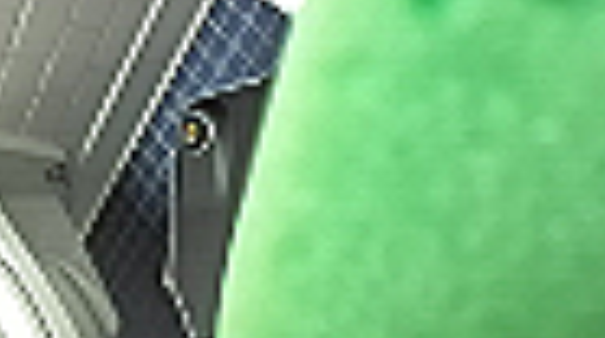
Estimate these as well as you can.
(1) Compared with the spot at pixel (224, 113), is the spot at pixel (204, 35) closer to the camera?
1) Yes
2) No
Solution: 2) No
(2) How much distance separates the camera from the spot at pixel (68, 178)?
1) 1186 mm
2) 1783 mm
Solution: 1) 1186 mm
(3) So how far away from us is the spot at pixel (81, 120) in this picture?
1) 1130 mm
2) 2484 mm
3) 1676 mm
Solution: 1) 1130 mm
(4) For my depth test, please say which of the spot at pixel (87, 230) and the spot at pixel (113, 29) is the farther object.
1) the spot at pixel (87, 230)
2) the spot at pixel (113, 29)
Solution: 1) the spot at pixel (87, 230)
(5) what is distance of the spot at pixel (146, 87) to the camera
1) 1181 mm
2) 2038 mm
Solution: 1) 1181 mm
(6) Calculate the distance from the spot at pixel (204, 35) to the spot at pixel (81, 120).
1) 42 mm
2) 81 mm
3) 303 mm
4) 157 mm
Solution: 3) 303 mm
